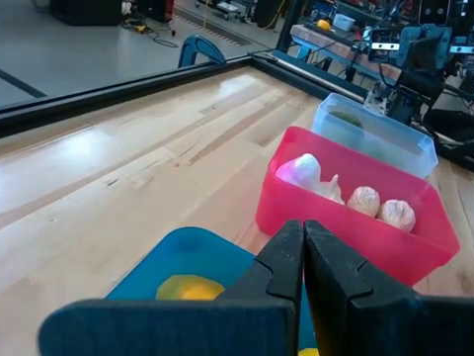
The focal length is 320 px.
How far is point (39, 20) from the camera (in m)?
2.863
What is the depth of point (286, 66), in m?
0.781
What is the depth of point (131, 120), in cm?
39.1
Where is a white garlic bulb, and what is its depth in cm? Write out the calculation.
Pixel: (395, 212)
Edges: (381, 205), (414, 220)
Size in pixels = sqrt((414 - 381)^2 + (220 - 205)^2) = 36 px
Physical size: about 3.9 cm
Depth = focal length * physical size / size in pixels = 320 * 3.9 / 36 = 34.7 cm
